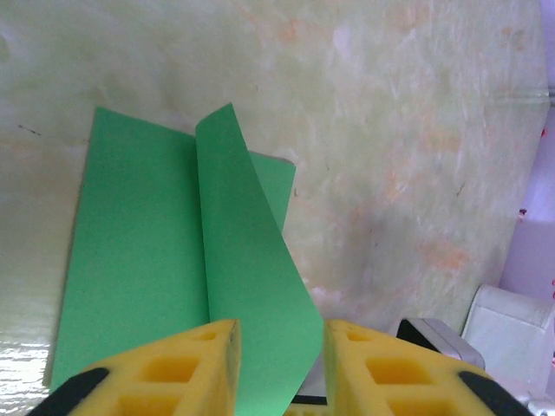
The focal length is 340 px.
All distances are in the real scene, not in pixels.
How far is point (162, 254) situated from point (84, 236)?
0.030 meters

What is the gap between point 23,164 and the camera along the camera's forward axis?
0.099 meters

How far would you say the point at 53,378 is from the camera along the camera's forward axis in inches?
4.53

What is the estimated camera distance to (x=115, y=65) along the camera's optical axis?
4.39 inches

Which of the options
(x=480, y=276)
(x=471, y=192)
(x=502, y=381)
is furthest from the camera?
(x=480, y=276)

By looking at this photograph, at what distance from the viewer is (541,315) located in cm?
45.9

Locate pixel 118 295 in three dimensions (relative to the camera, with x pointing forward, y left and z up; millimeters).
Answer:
(125, 59, -32)

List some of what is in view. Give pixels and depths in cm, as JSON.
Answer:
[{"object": "sheet", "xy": [139, 260], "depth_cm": 12.9}]

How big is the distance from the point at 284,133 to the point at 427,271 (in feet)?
0.856

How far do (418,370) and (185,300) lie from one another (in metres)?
0.104

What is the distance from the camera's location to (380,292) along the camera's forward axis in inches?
11.08

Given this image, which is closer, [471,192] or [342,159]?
[342,159]

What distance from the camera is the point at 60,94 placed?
10.2 cm

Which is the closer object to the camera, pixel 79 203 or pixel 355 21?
pixel 79 203

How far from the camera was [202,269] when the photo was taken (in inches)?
5.90

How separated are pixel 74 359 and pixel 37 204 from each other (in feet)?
0.184

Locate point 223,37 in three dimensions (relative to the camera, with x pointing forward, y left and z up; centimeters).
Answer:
(13.7, 2.2, 6.9)

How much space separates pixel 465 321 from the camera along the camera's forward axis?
50.8 cm
